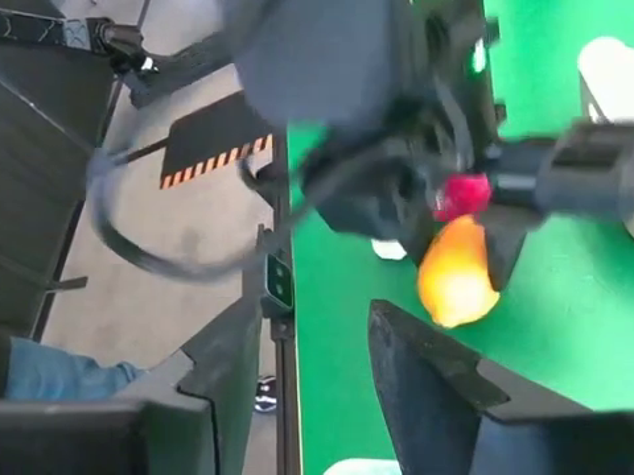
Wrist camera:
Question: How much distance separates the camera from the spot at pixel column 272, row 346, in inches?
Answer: 15.0 inches

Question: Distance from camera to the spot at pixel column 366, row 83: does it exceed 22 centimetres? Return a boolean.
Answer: false

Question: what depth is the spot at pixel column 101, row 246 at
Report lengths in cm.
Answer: 202.1 centimetres

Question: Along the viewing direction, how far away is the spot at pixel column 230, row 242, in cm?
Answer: 167.1 centimetres

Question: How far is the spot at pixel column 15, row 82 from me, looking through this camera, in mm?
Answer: 2077 millimetres

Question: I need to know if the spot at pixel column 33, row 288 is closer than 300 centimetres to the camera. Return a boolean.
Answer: true

